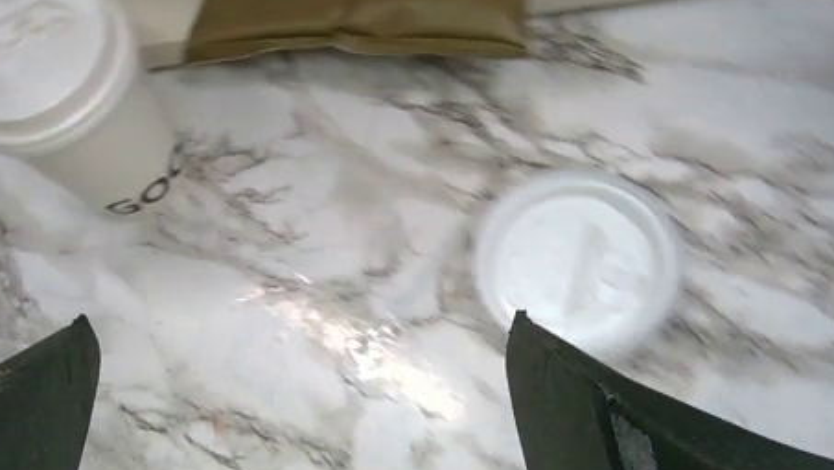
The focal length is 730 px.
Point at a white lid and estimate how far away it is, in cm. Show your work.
Pixel: (579, 246)
Edges: (481, 228), (678, 288)
Size in pixels = √((678 - 481)² + (288 - 228)²) = 206 px
Physical size ≈ 9.2 cm
Distance = focal length × physical size / size in pixels = 730 × 9.2 / 206 = 32.6 cm
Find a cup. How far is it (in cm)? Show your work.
Pixel: (48, 83)
Edges: (33, 164), (120, 10)
Size in pixels = √((120 - 33)² + (164 - 10)²) = 177 px
Physical size ≈ 8.0 cm
Distance = focal length × physical size / size in pixels = 730 × 8.0 / 177 = 33.0 cm
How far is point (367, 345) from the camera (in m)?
0.373
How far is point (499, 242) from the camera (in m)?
0.354
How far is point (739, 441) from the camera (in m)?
0.086
